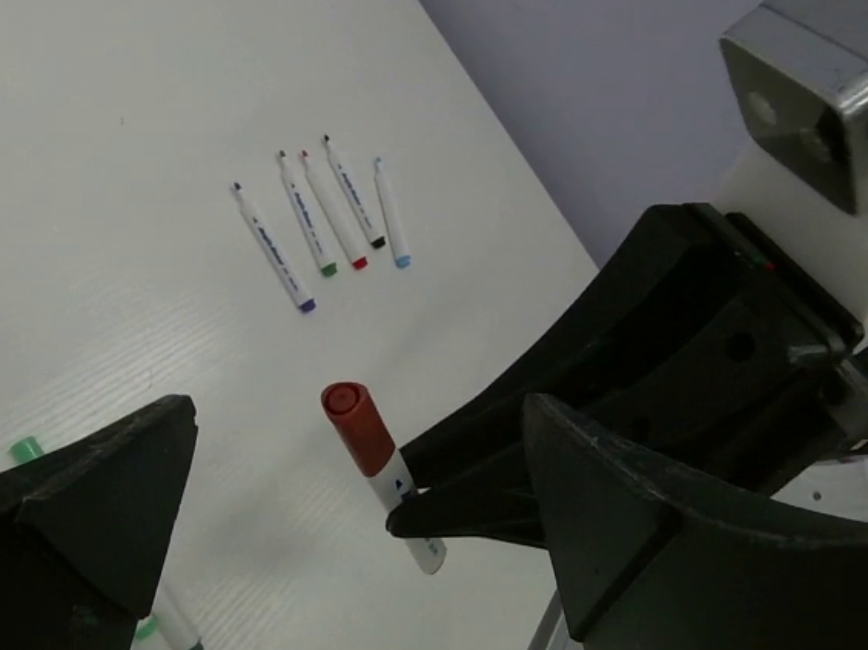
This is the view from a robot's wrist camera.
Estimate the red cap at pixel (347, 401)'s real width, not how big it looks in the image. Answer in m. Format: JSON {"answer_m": 0.011}
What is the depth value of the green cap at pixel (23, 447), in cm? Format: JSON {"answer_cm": 30.9}
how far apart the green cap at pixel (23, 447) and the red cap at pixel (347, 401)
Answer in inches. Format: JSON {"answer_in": 9.6}
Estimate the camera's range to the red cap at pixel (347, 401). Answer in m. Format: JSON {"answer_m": 0.148}
